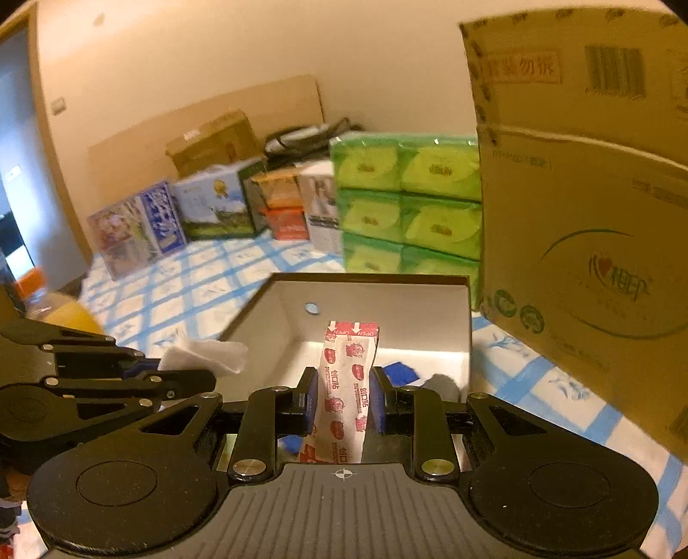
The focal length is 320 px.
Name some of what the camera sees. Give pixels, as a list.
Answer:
- gauze [206,357]
- red-and-white band-aid strip [346,382]

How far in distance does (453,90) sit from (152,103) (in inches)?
56.99

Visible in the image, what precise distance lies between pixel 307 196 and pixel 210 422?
1.998ft

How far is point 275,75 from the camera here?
1.462 m

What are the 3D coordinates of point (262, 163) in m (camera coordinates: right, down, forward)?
(-0.231, -0.376, 0.843)

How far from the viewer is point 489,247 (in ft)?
1.247

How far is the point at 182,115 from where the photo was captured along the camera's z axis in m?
1.307

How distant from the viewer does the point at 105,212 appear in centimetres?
73.5

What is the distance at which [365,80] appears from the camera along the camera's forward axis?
4.067 feet

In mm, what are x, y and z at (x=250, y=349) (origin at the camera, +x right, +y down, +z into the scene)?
(-110, 63, 364)

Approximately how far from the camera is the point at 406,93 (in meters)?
1.083

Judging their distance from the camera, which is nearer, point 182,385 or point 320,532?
point 320,532

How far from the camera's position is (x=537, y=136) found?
24.2 centimetres

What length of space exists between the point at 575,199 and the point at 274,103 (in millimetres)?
1714

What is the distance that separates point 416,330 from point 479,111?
27.2 centimetres

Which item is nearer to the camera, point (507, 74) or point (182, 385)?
point (182, 385)

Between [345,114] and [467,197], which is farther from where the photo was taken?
[345,114]

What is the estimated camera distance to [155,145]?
129.7cm
